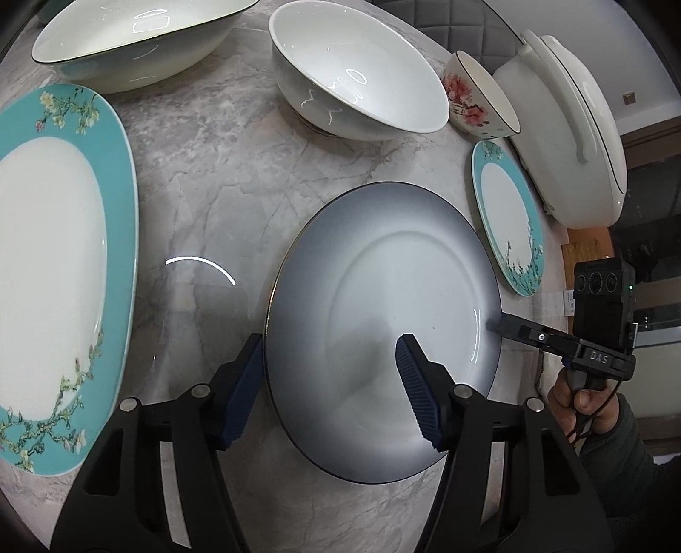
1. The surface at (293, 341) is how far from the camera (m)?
0.120 metres
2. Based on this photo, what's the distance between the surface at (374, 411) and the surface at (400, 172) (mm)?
180 millimetres
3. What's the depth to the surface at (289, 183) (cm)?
15.8 centimetres
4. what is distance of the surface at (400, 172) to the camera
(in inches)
8.0 inches
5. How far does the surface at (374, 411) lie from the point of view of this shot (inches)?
5.3 inches
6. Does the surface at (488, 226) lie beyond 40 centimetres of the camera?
no
